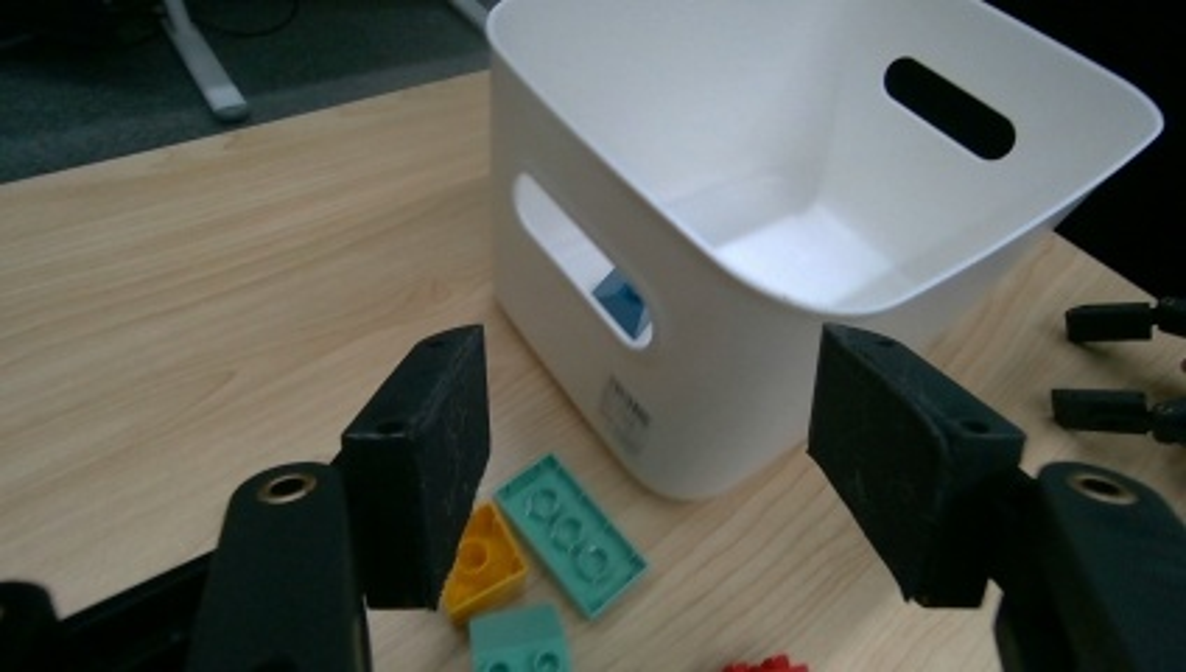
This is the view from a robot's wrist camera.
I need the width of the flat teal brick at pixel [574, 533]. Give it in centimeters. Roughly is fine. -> That'd be about 3cm.
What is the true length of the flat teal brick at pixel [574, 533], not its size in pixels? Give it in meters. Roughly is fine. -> My estimate is 0.06m.
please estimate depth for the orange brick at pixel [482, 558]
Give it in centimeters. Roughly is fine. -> Roughly 23cm.
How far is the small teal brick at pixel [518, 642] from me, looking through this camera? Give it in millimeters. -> 207mm or so.
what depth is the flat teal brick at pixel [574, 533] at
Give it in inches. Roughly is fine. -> That's 10in.
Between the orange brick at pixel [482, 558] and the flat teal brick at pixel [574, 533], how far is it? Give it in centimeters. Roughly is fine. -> I get 4cm.
